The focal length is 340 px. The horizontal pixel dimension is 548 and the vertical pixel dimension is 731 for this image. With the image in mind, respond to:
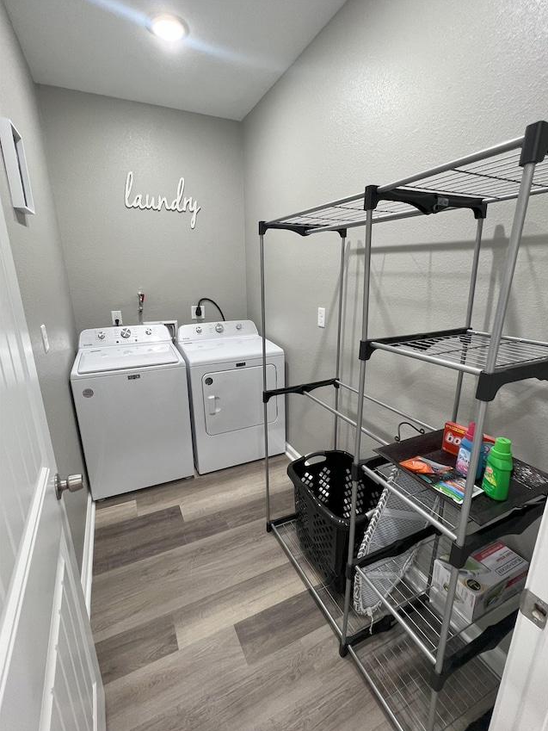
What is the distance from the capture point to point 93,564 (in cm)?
173

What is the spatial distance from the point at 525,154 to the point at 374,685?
159cm

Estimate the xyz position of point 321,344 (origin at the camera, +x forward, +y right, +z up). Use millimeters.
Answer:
(2082, 286, 125)

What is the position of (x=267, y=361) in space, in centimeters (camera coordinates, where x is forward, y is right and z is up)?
(237, -4, 3)

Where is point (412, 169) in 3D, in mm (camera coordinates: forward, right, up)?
(1326, 534, 758)

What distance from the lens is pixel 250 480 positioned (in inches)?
93.3

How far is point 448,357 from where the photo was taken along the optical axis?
922mm

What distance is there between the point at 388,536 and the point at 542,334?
34.5 inches

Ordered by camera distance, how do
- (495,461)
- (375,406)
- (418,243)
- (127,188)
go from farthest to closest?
(127,188)
(375,406)
(418,243)
(495,461)

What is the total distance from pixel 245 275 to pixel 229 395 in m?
1.23

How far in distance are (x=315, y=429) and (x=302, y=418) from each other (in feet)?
0.57

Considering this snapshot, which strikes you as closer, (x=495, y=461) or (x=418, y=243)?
(x=495, y=461)

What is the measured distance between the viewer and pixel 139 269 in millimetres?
2661

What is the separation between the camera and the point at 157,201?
102 inches

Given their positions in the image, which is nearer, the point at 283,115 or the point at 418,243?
the point at 418,243

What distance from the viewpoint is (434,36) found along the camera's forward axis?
1175 mm

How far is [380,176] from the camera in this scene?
1.47 meters

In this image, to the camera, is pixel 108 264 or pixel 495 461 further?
pixel 108 264

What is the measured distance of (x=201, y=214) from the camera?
276 cm

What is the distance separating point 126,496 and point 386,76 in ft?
8.57

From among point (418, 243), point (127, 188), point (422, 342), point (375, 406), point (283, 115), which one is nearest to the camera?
point (422, 342)

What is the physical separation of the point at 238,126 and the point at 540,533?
313cm

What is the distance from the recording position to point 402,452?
1080 mm
